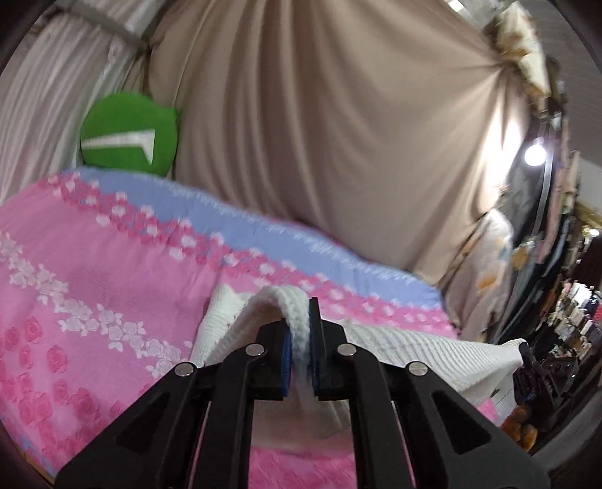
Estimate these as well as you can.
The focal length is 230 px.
(1) Which one's nearer, the spot at pixel (242, 130) or the spot at pixel (327, 231)?
Solution: Pretty sure it's the spot at pixel (242, 130).
(2) what is distance of the spot at pixel (268, 365) to the camera
Give it in centimetres.
Solution: It's 7.5 centimeters away.
(3) Now find how far the spot at pixel (268, 365) is from the spot at pixel (405, 193). Give it in centimetres.
Solution: I'd say 79.1 centimeters.
